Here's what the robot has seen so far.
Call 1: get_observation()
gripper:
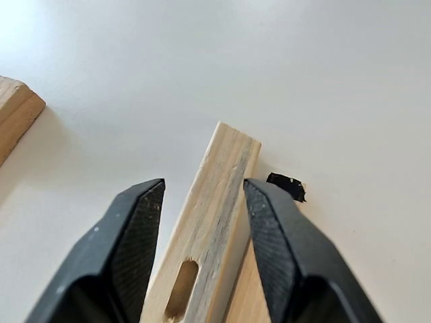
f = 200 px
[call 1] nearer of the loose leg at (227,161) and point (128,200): Point (128,200).
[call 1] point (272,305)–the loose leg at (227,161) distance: 8.8 cm.
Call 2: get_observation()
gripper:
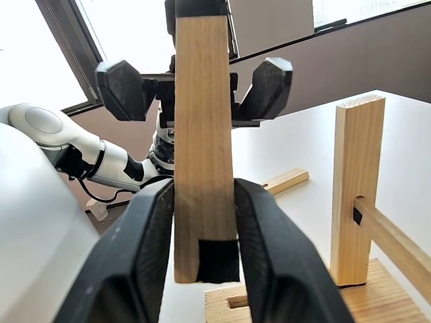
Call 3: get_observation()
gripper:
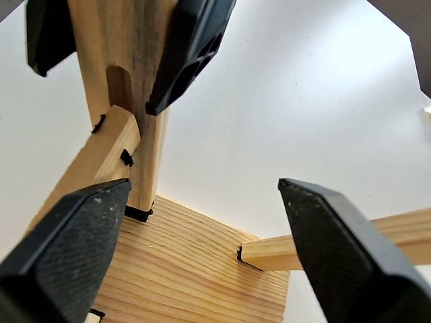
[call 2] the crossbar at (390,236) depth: 17.0 cm.
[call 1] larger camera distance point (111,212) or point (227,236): Point (227,236).
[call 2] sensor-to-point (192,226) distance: 9.4 cm.
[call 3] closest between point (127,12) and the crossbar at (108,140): Point (127,12).
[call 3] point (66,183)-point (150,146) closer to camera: Point (66,183).
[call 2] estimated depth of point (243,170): 56.7 cm.
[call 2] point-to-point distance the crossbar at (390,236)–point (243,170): 40.6 cm.
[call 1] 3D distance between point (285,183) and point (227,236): 5.5 cm.
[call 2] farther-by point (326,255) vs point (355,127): 12.1 cm.
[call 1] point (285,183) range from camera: 14.2 cm.
